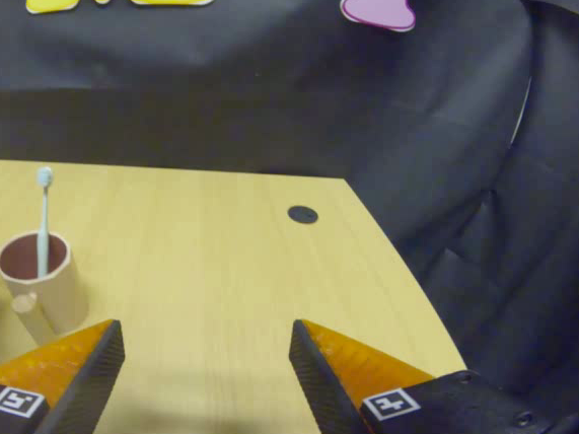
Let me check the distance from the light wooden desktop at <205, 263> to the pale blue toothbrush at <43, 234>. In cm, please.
21.5 centimeters

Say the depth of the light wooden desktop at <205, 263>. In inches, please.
16.4 inches

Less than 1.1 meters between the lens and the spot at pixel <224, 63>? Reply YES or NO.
YES

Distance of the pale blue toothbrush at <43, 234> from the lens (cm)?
24.7 centimeters

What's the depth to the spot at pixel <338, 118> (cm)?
60.1 centimeters

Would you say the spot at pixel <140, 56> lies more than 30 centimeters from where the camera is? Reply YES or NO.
YES

